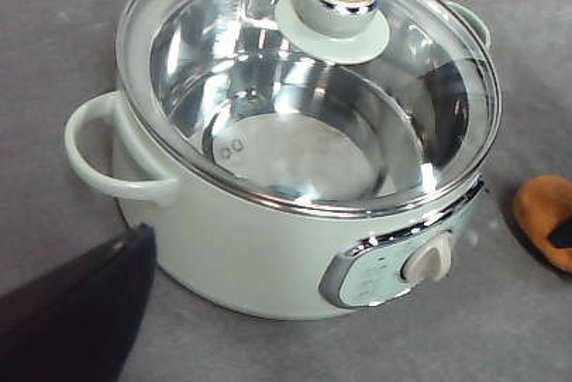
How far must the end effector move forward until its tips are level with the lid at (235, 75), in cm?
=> 35 centimetres along the approach axis.
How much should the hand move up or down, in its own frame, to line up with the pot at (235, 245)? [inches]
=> The gripper should go 5 inches down.
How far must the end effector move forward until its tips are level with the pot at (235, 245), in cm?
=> 18 centimetres along the approach axis.
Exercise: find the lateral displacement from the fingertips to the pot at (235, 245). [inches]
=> Probably 3 inches to the left.
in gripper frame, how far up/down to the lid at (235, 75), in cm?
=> Shift 7 centimetres down.
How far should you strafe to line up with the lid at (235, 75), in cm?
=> Just about 10 centimetres to the left.
